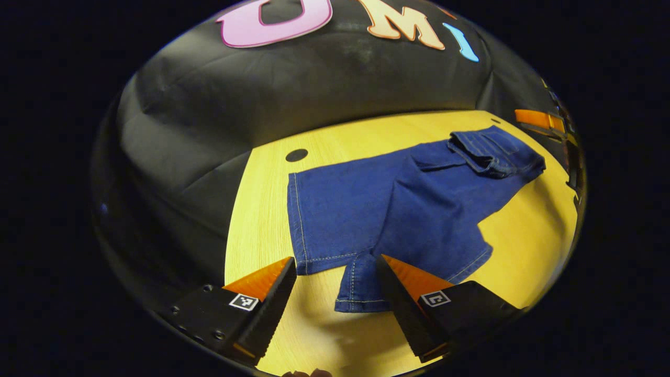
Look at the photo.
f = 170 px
<question>quick q: the point at 201,144 under 10 cm from the cam? Yes or no?</question>
<answer>no</answer>
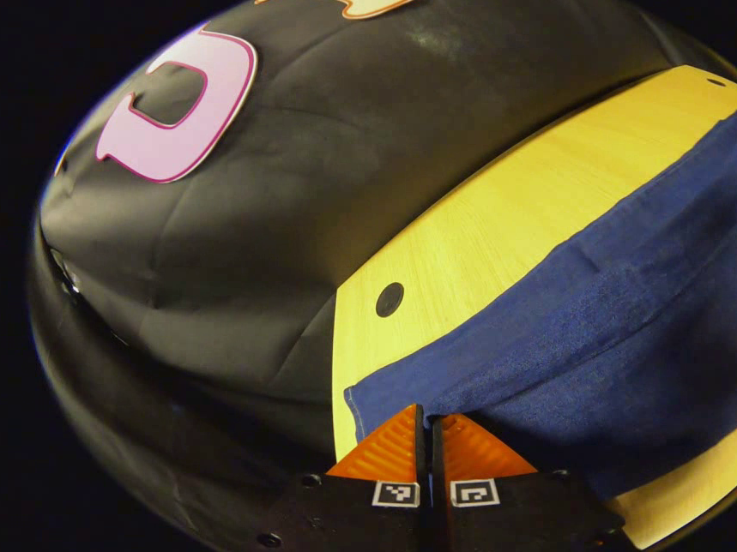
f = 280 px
<question>quick q: the point at 546,199 under 40 cm from the cam? Yes or no?</question>
<answer>yes</answer>
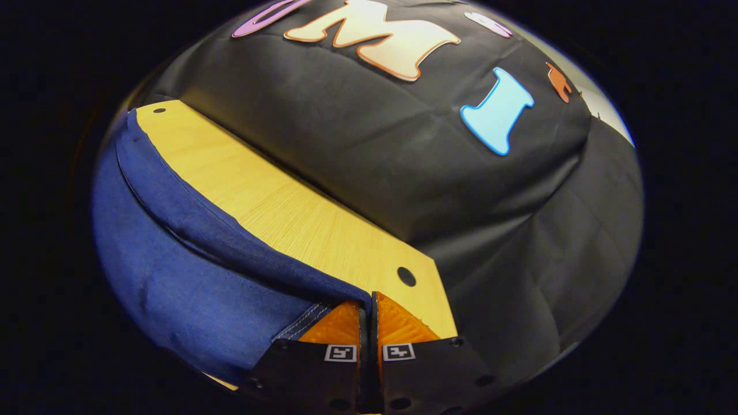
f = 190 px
<question>quick q: the point at 455,316 under 100 cm from the cam? Yes or no?</question>
<answer>yes</answer>
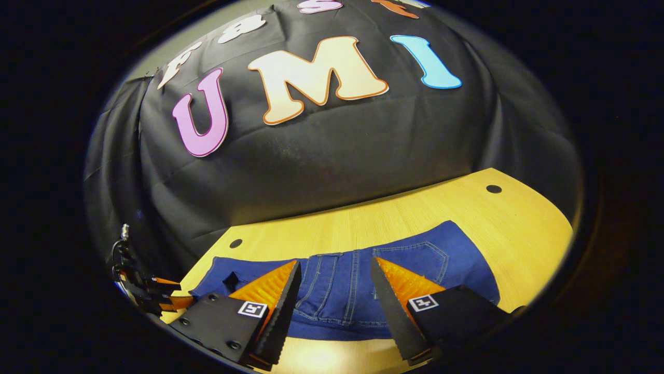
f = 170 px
<question>quick q: the point at 227,134 under 70 cm from the cam? Yes or no?</question>
<answer>yes</answer>
